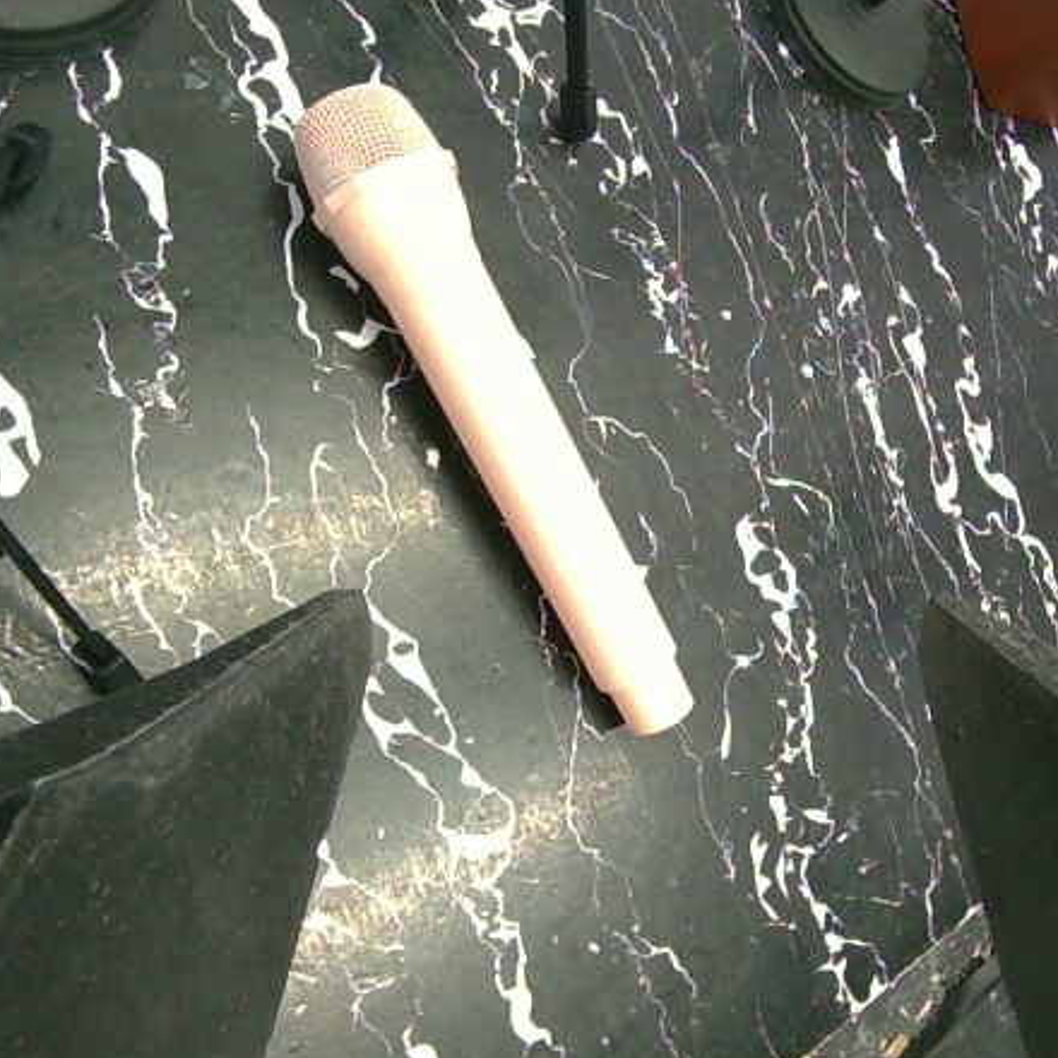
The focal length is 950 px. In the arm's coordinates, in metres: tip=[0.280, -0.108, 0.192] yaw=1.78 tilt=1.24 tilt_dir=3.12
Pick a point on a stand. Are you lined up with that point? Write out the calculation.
Stand: at (3, 174)
Going straight down, the gripper lands at: (332, 698)
Error right in the picture ≈ -0.109 m
Error up in the picture ≈ 0.132 m
Picture right, in the arm's axes = (cos(yaw), sin(yaw)) = (cos(1.78), sin(1.78)) = (-0.208, 0.978)
Picture up, in the arm's axes = (-sin(yaw), cos(yaw)) = (-0.978, -0.208)
Move = error right × picture right + error up × picture up = -0.109 × (-0.208, 0.978) + 0.132 × (-0.978, -0.208) = (-0.106, -0.134) m
Target = tip + move = (0.280, -0.108) + (-0.106, -0.134) = (0.174, -0.242) m
Length of the move = √((-0.106)² + (-0.134)²) = 0.171 m
Lined up (within 0.02 m)? 0.171 ≥ 0.02, so no
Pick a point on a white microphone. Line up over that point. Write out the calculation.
White microphone: at (381, 181)
Going straight down, the gripper lands at: (332, 698)
Error right in the picture ≈ -0.015 m (measured parallel to the ground, though from here the point appears right of the landing spot)
Error up in the picture ≈ 0.151 m
Picture right, in the arm's axes = (cos(yaw), sin(yaw)) = (cos(1.78), sin(1.78)) = (-0.208, 0.978)
Picture up, in the arm's axes = (-sin(yaw), cos(yaw)) = (-0.978, -0.208)
Move = error right × picture right + error up × picture up = -0.015 × (-0.208, 0.978) + 0.151 × (-0.978, -0.208) = (-0.145, -0.046) m
Target = tip + move = (0.280, -0.108) + (-0.145, -0.046) = (0.135, -0.154) m
Length of the move = √((-0.145)² + (-0.046)²) = 0.152 m
Lined up already (within 0.02 m)? 0.152 ≥ 0.02, so no
